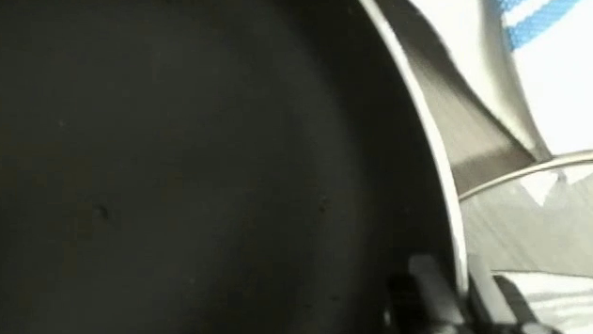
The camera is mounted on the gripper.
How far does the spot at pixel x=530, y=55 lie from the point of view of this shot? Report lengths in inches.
roughly 8.4 in
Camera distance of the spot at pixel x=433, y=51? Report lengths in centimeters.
roughly 24.4 cm
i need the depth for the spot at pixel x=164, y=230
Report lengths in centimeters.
roughly 24.4 cm
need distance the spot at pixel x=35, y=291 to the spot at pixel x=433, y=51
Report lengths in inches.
roughly 6.6 in
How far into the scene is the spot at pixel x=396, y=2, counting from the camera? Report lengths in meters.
roughly 0.239 m
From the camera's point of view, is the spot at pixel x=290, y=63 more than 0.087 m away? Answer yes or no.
yes
